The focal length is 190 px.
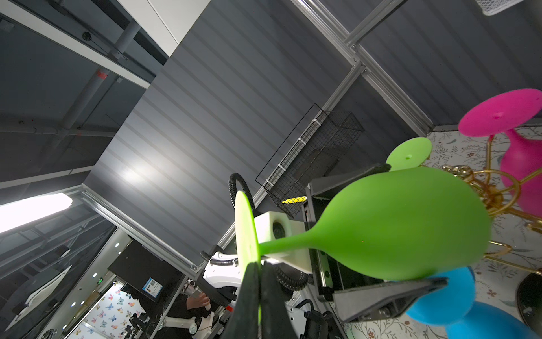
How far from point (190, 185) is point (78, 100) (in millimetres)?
2224

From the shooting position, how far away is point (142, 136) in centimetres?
70.5

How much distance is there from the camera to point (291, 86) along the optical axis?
28.95 inches

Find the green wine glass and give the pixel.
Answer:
(404,223)

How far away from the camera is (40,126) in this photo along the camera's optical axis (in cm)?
199.7

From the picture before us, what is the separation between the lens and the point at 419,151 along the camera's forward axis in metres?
0.32

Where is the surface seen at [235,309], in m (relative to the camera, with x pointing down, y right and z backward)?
(0.049, -0.009, -0.068)

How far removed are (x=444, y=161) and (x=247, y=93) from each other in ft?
2.30

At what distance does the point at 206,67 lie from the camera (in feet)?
2.29

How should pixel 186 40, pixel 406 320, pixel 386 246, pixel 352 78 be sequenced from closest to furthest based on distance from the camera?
1. pixel 386 246
2. pixel 406 320
3. pixel 186 40
4. pixel 352 78

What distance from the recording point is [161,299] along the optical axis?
0.82 m

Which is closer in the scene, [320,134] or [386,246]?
[386,246]

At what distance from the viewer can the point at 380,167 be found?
0.17 meters

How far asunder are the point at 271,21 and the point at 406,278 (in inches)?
32.09

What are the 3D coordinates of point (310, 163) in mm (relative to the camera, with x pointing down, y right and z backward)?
(-5, 184, -713)

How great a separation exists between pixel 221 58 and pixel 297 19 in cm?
31.7

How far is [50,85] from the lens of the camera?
76.15 inches

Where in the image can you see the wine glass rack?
[488, 193]

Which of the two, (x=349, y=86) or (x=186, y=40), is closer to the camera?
(x=186, y=40)
